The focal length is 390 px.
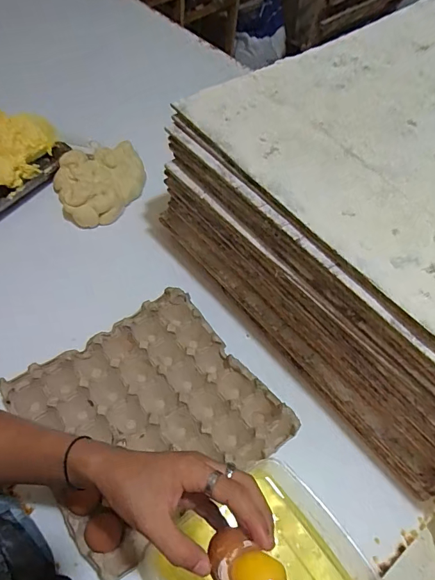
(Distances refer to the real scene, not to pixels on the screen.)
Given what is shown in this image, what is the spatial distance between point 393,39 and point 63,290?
122.1cm

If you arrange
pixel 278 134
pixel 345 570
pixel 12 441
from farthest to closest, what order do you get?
pixel 278 134 → pixel 345 570 → pixel 12 441

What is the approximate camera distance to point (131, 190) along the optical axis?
77.3 centimetres

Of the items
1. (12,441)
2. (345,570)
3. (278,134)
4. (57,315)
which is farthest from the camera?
(57,315)

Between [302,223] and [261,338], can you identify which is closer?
[302,223]

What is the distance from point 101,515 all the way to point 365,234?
0.449m

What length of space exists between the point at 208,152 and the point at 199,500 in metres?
0.429

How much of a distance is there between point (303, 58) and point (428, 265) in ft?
1.372

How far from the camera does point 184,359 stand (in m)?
0.576

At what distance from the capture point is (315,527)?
0.480 meters

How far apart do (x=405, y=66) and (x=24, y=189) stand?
2.281 ft

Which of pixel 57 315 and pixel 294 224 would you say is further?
pixel 57 315

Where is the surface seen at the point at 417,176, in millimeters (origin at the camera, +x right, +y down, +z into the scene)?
(243, -137, 535)

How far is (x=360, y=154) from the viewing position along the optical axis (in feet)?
1.803

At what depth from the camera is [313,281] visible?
0.493 meters

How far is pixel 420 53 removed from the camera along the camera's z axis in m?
0.703

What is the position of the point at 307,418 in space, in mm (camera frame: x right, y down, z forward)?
(132, 198, 594)

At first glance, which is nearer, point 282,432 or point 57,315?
point 282,432

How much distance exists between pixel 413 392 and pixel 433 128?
37.2 cm

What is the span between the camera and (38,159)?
0.845m

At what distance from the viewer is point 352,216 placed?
484 millimetres

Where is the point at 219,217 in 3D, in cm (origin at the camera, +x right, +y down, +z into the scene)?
(-0.2, -9.8, 56.8)

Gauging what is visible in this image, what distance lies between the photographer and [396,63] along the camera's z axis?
68.3cm
